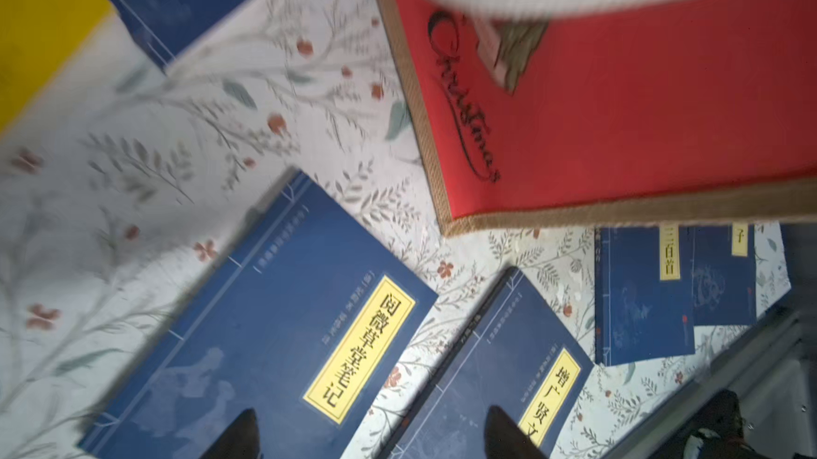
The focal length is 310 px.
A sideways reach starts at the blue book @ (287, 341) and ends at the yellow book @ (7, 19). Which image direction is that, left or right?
Left.
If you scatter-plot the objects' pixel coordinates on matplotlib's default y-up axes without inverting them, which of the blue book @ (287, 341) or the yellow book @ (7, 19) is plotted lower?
The yellow book.
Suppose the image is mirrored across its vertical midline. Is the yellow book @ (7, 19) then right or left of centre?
Right.
